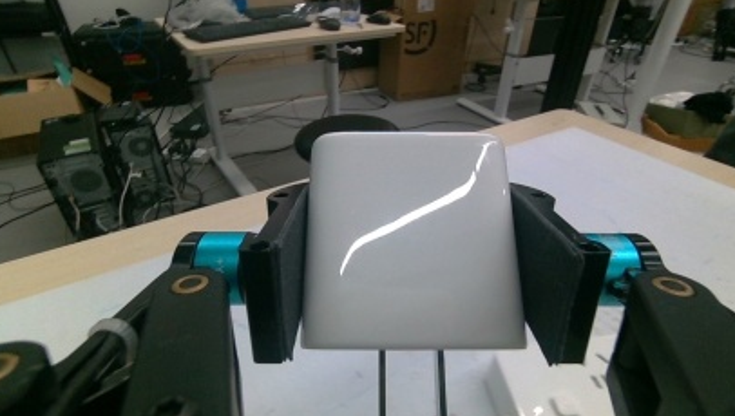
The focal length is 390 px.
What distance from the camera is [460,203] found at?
0.312ft

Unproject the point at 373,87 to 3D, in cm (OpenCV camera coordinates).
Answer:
(4.5, -86.8, 283.6)

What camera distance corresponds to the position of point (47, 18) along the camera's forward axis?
7.197ft

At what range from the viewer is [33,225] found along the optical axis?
1474 millimetres

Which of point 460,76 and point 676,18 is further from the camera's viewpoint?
point 460,76

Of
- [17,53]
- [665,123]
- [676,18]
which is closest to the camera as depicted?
[676,18]

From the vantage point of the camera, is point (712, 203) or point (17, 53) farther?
point (17, 53)

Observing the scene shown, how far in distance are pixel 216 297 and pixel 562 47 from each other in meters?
1.57

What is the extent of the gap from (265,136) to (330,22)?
2.960ft

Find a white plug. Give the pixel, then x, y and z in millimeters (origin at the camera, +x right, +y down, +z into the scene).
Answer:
(408, 241), at (10, 8, 92)

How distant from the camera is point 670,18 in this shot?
1.83 m

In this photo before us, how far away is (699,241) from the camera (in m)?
0.39

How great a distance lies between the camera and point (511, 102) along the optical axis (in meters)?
2.68

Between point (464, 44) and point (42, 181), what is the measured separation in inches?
98.71

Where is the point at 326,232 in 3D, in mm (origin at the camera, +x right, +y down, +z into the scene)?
(-10, 6, 92)

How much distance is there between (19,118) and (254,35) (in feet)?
4.33

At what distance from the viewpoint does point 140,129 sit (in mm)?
1435

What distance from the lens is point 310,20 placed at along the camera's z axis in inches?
58.62
